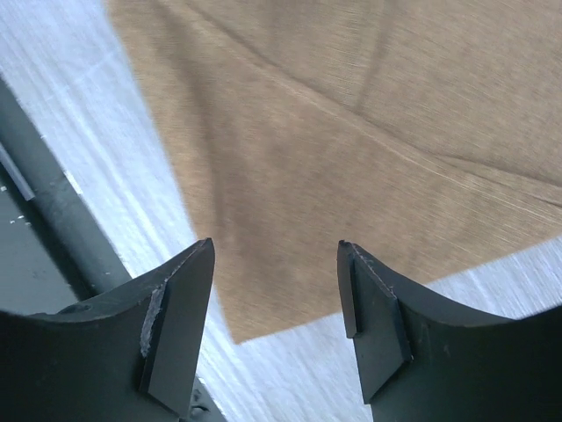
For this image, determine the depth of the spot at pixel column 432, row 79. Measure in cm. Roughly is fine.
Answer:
~22 centimetres
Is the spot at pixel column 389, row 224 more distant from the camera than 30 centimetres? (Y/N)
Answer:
N
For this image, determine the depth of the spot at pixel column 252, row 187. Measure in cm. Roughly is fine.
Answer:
~23 centimetres
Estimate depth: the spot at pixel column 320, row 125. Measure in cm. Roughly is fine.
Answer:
~22 centimetres
